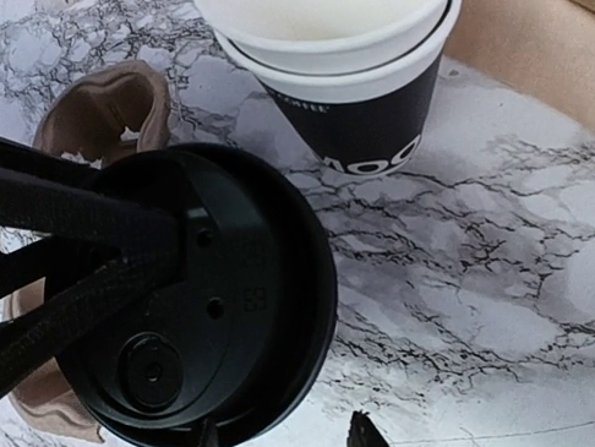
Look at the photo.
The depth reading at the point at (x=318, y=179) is 228 mm.
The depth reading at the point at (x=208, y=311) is 103 mm.
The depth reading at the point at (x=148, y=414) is 101 mm.
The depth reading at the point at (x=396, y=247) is 208 mm.
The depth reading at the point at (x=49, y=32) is 344 mm.
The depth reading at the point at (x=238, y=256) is 101 mm.
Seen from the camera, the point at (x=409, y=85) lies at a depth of 131 mm.
